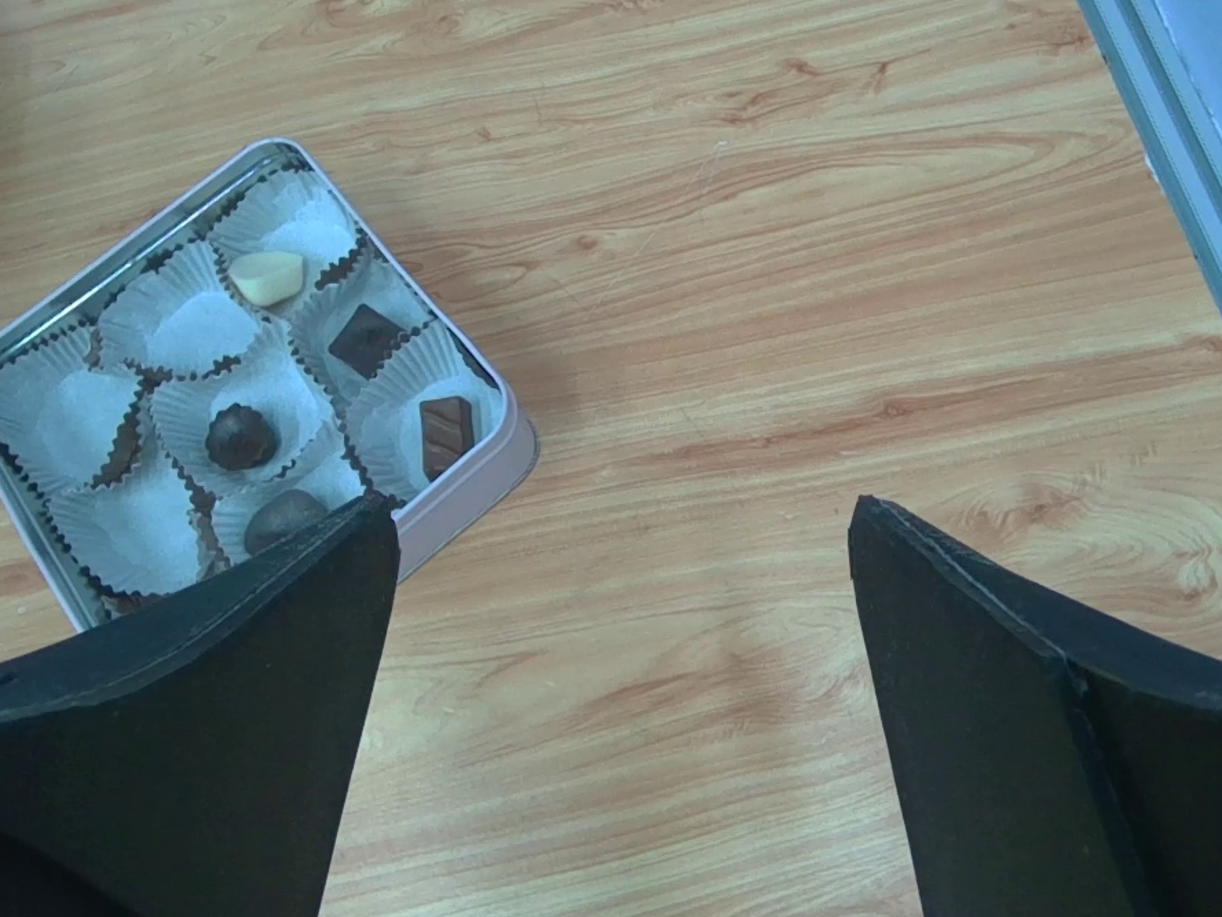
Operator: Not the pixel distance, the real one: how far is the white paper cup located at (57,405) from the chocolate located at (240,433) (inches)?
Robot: 3.4 in
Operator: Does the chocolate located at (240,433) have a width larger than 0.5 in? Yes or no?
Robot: yes
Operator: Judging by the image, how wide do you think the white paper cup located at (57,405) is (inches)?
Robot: 2.3 in
